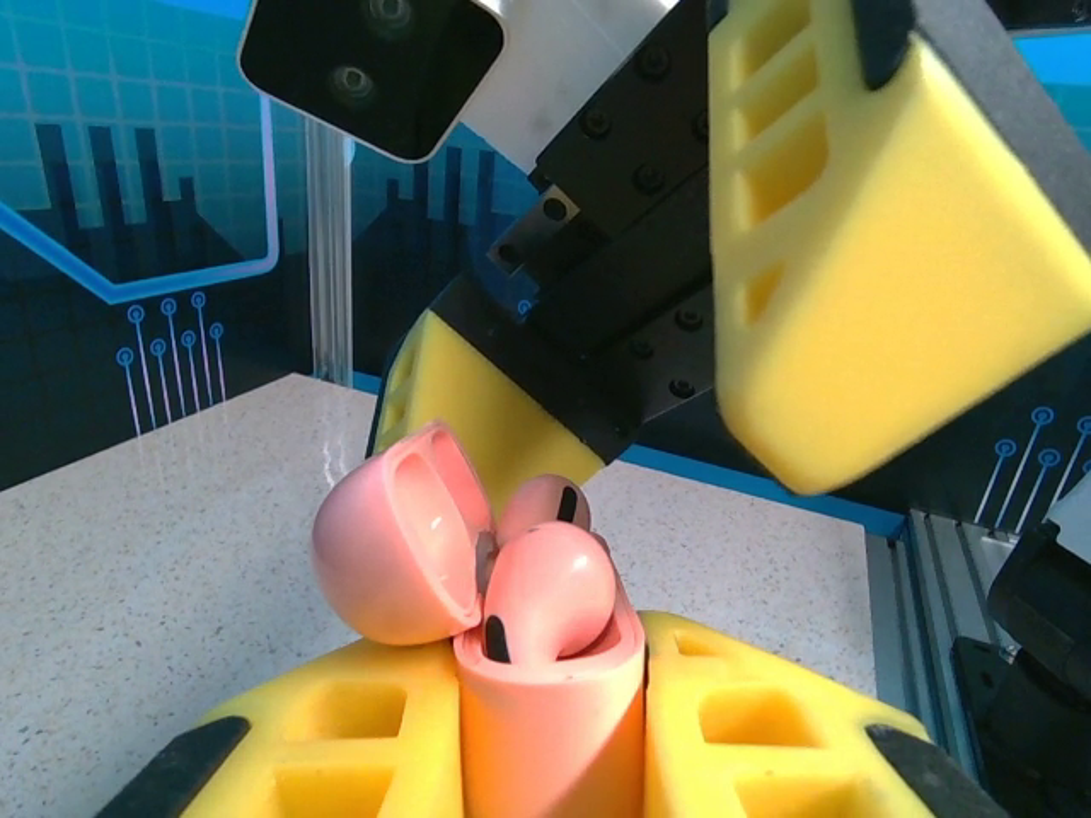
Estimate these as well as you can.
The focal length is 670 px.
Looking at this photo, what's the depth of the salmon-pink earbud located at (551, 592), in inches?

2.7 inches

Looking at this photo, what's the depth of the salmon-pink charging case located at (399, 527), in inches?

2.5 inches

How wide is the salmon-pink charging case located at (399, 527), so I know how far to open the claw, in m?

0.020 meters

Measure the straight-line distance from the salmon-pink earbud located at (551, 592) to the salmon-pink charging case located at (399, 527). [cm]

1.8 centimeters

